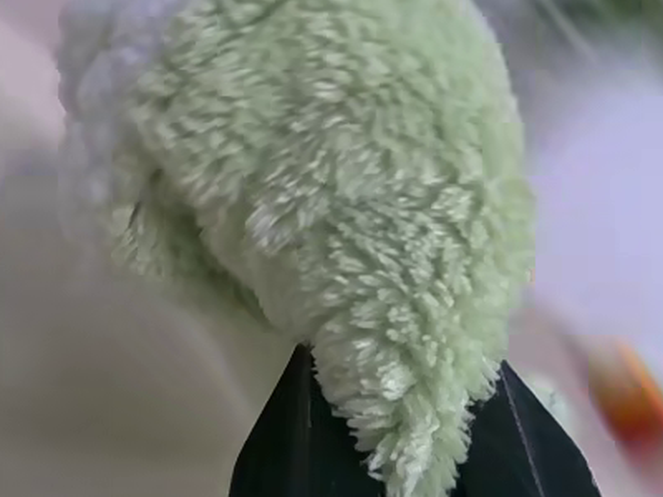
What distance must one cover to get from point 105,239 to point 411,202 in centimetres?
4.5

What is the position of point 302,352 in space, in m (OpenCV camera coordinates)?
(-0.003, 0.011, 0.072)

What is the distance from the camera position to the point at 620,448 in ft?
1.600

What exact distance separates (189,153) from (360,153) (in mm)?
20

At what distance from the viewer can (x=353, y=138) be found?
0.070 m

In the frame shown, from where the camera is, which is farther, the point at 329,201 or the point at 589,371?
the point at 589,371

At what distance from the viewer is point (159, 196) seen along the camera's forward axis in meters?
0.089

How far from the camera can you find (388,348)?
0.064m

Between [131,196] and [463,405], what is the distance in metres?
0.051

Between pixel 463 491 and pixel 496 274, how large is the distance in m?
0.022

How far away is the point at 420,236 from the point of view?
2.64 inches

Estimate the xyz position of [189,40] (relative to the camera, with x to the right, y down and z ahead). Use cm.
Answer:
(-1.6, -2.4, 7.5)

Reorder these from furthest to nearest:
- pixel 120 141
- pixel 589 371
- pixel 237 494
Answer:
pixel 589 371 → pixel 120 141 → pixel 237 494

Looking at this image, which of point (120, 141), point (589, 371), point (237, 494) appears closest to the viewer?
point (237, 494)

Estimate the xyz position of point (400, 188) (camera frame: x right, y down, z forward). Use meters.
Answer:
(0.007, -0.006, 0.068)

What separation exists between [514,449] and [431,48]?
0.043 metres

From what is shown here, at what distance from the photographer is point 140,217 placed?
0.089m

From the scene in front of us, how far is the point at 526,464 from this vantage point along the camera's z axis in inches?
2.42

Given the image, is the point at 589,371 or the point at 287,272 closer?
the point at 287,272

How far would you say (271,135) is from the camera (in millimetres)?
73

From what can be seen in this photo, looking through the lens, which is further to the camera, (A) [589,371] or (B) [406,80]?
(A) [589,371]

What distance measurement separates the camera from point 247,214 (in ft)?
0.241
